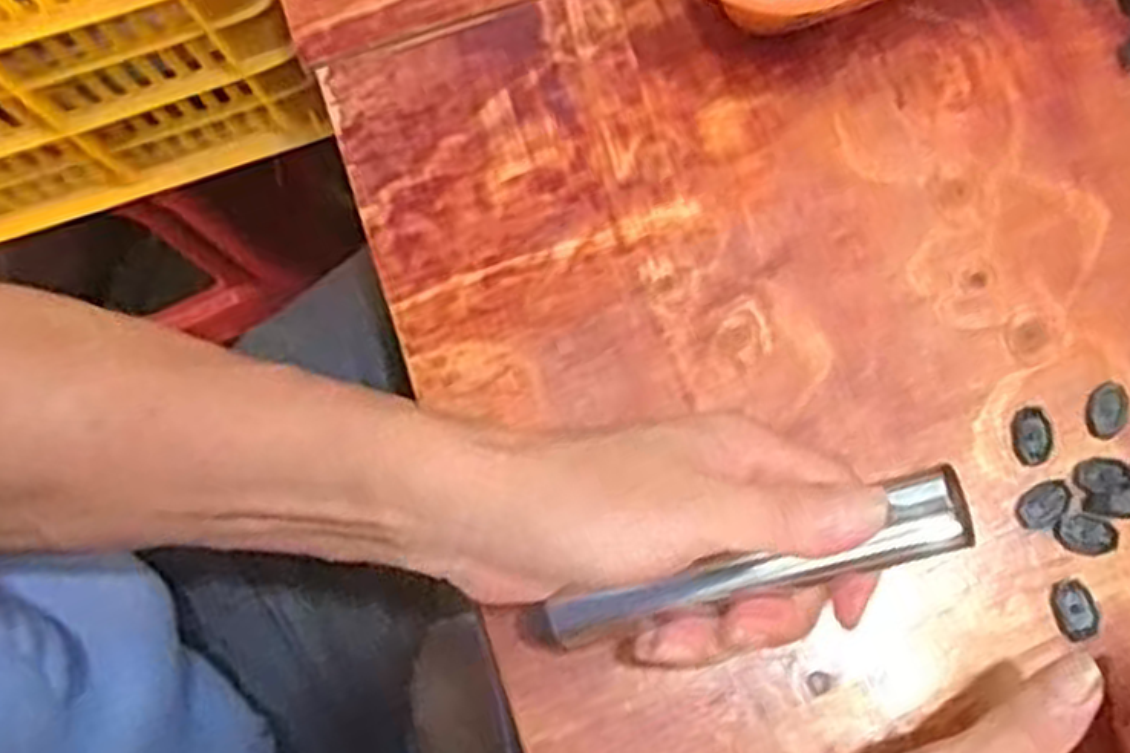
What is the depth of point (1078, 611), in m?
0.419
